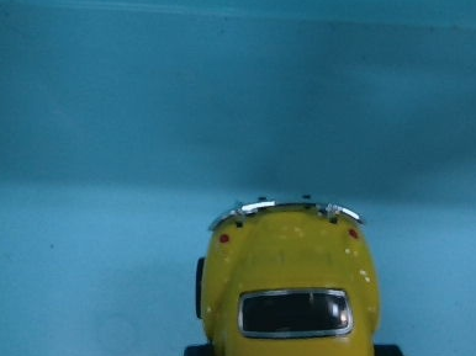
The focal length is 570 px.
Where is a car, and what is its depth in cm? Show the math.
Pixel: (289, 301)
Opposite edges: (205, 333), (373, 333)
Apparent size = 373 - 205 = 168 px
Physical size: about 4.1 cm
Distance = focal length * physical size / apparent size = 570 * 4.1 / 168 = 13.9 cm
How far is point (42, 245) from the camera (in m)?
0.200
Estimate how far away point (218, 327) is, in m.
0.137
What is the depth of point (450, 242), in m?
0.196
